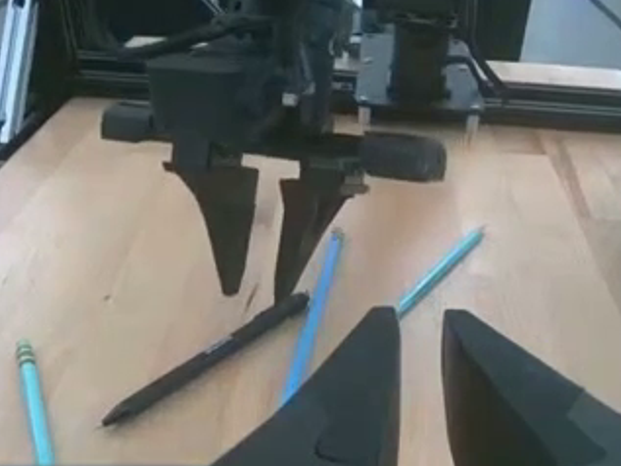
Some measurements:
[request] what's the real distance the point at [567, 294] to the point at [443, 126]
No need to be exact. Reply in plain English.
[reply] I'd say 0.26 m.
[request] Is the separation between the point at [567, 294] and the camera under 0.2 m?
[reply] no
[request] Estimate how far from the lens the point at [251, 308] is. No need to be exact. Reply in plain English.
[reply] It's roughly 0.40 m from the lens.
